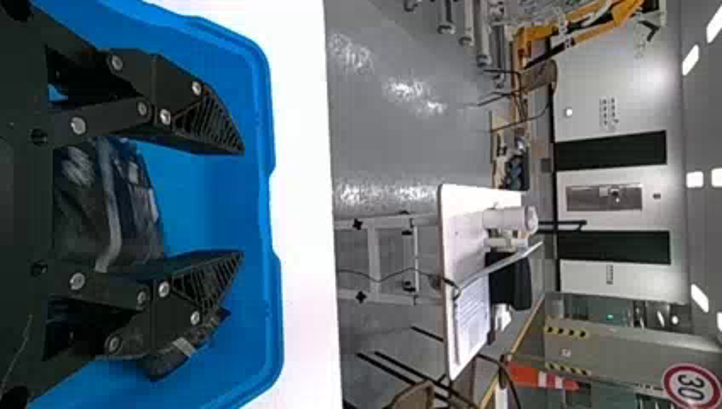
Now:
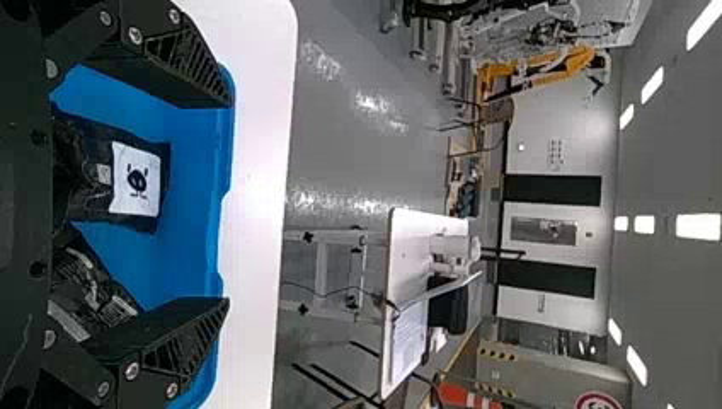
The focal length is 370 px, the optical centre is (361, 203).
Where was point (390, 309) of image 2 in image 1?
[450, 287]
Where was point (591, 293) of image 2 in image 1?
[667, 259]
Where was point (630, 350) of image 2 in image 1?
[720, 315]
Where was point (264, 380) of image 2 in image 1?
[332, 362]
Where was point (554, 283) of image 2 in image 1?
[622, 252]
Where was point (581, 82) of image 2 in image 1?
[632, 30]
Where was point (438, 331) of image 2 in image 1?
[501, 309]
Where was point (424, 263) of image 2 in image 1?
[479, 239]
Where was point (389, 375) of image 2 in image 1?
[455, 355]
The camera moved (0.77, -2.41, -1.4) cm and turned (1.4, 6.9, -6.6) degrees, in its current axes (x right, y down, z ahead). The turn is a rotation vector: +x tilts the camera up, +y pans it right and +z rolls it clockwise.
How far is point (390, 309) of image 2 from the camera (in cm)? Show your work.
Same point in image 1: (450, 287)
Lens distortion: small
With the camera's turn undone = (450, 287) rotated by (-1.4, -6.9, 6.6) degrees = (394, 302)
Parallax in y = 302 − 309 = -7 px, too small to triangulate
Depth by eye ≈ 112.7 cm
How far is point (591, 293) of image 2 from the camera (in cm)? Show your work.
Same point in image 1: (667, 259)
Lens distortion: small
With the camera's turn undone = (667, 259) rotated by (-1.4, -6.9, 6.6) degrees = (592, 293)
Parallax in x = 592 − 591 = 1 px, too small to triangulate
Depth by eye ≈ 795.3 cm
